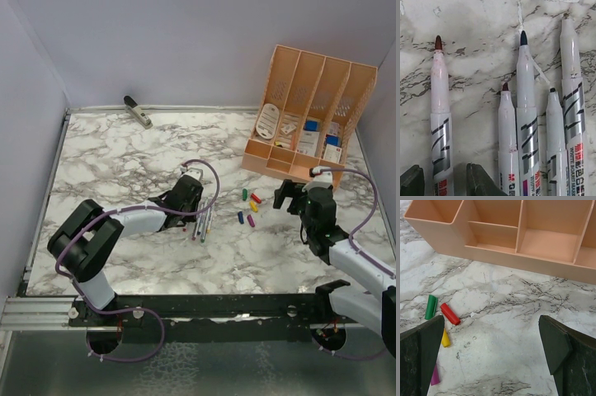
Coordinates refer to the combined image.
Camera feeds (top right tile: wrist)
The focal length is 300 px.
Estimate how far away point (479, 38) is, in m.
0.14
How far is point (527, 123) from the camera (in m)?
0.14
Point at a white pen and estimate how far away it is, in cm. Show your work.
Location: (439, 137)
Endpoints: (432, 171), (452, 170)
Size in pixels = sqrt((452 - 432)^2 + (171 - 170)^2) = 20 px
Real size: about 1.0 cm
Distance from the camera = focal length * real size / size in pixels = 300 * 1.0 / 20 = 15.0 cm
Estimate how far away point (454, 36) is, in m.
0.14
